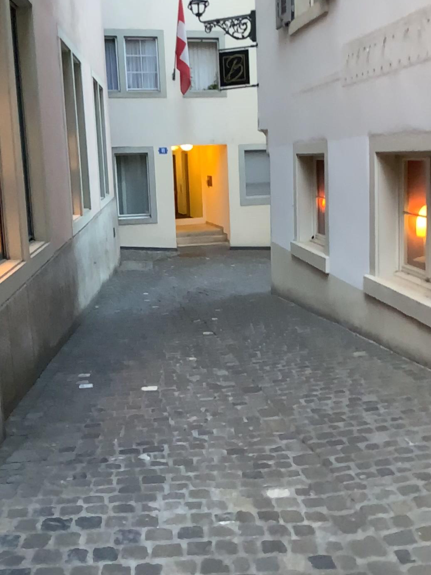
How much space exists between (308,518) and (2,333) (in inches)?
87.5

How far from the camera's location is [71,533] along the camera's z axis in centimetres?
245

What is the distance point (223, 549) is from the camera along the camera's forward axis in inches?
92.7

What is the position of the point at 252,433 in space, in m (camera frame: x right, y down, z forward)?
(0.19, 0.76, 3.52)

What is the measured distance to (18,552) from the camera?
2.33 metres

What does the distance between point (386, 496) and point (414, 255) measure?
246cm

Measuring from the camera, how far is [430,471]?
2896mm

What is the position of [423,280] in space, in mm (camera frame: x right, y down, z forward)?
(1482, -49, 4670)

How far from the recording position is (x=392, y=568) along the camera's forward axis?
7.38ft

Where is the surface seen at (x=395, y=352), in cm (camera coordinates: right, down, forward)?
(135, 48, 497)

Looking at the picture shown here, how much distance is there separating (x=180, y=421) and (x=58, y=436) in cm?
66

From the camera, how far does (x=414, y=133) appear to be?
181 inches

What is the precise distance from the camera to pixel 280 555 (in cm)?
232

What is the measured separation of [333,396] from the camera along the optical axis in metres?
4.08

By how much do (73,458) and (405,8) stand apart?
3.58 metres

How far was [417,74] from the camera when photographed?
4466 mm
